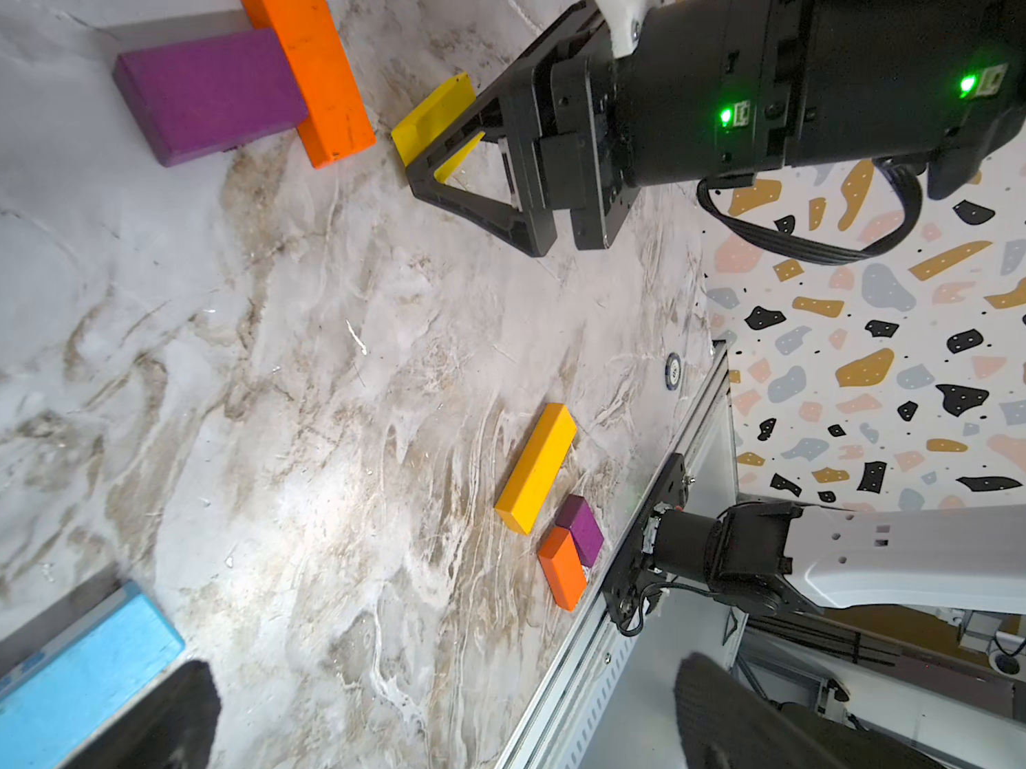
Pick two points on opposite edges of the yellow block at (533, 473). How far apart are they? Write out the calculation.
Real span ~ 9.2 cm
Edge pixels: (509, 527), (565, 406)
Span in pixels = sqrt((565 - 509)**2 + (527 - 406)**2) = 133 px
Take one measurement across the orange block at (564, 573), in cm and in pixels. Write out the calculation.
Real span ~ 6.5 cm
Edge pixels: (549, 532), (576, 605)
Span in pixels = sqrt((576 - 549)**2 + (605 - 532)**2) = 78 px
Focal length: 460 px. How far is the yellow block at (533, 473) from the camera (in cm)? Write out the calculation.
Depth = focal length * real span / span in pixels = 460 * 9.2 / 133 = 31.8 cm
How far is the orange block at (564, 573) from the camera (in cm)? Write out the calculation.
Depth = focal length * real span / span in pixels = 460 * 6.5 / 78 = 38.3 cm
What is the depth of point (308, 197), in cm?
20.5
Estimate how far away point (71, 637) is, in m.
0.150
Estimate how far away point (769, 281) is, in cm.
58.3
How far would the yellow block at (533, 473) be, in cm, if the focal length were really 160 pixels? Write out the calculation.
Depth = focal length * real span / span in pixels = 160 * 9.2 / 133 = 11.1 cm
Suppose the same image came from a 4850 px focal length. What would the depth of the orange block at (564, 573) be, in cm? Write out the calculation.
Depth = focal length * real span / span in pixels = 4850 * 6.5 / 78 = 404.2 cm
